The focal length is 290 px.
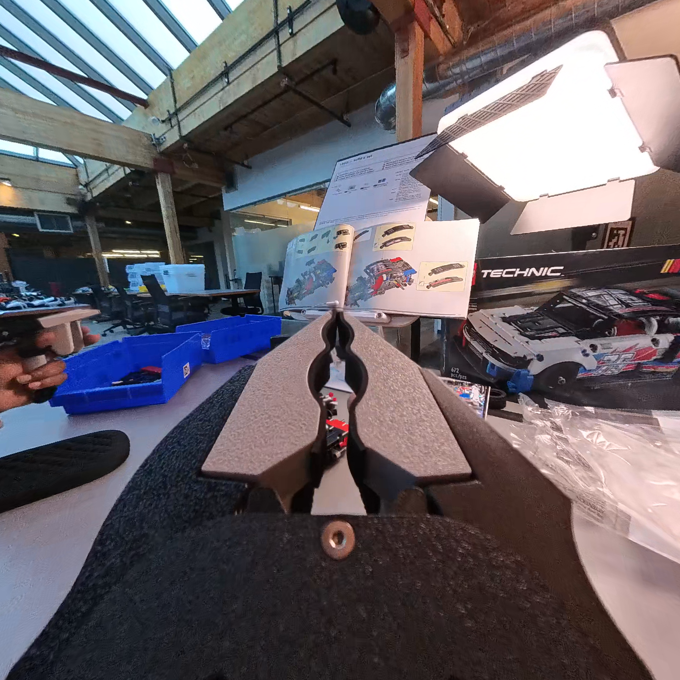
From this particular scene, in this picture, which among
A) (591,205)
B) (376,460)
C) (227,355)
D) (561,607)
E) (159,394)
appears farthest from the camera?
(227,355)

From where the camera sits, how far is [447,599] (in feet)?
0.14

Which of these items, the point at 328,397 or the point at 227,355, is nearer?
the point at 328,397

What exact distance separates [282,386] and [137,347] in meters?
0.91

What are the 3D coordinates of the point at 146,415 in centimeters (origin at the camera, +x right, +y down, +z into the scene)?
(-37.4, 14.6, 55.2)

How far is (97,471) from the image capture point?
0.38 metres

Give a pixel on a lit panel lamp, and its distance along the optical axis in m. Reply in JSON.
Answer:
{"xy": [544, 121], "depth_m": 0.385}

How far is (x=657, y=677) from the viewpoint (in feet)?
0.56

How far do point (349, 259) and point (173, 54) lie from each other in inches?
244.27

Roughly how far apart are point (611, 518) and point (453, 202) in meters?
0.54

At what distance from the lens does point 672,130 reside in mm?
337

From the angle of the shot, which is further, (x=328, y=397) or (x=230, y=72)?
(x=230, y=72)

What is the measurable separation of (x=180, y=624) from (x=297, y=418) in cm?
4.3

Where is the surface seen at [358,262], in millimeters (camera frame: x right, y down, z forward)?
(39, -164, 606)

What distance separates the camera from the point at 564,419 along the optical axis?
37.3 cm

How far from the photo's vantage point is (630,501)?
0.831 feet

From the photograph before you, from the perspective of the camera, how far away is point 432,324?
4.53m

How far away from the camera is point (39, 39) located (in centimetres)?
385.6
